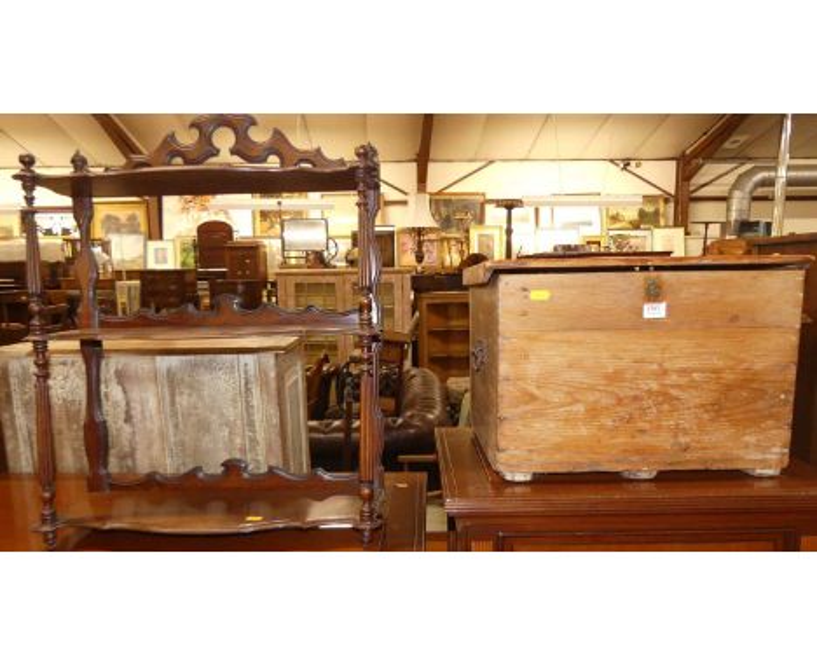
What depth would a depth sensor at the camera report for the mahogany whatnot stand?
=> 137 cm
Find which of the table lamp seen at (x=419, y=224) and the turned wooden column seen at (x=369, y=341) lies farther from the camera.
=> the table lamp
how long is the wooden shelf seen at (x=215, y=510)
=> 57 cm
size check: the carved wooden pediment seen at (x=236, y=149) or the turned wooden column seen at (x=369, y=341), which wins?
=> the turned wooden column
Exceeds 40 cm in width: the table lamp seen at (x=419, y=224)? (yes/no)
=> no
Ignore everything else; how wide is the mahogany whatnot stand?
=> 65 cm
